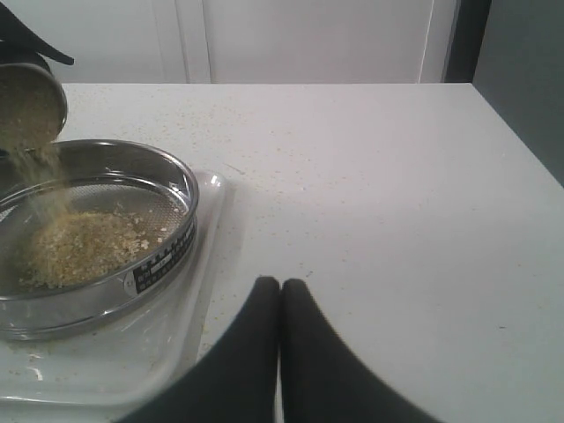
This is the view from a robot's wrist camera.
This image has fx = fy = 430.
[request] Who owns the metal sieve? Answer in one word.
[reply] Unknown
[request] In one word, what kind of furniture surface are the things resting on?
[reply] Table
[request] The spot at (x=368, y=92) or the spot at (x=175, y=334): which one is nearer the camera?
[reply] spot at (x=175, y=334)
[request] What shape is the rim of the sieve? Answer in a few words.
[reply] Round, like a circle
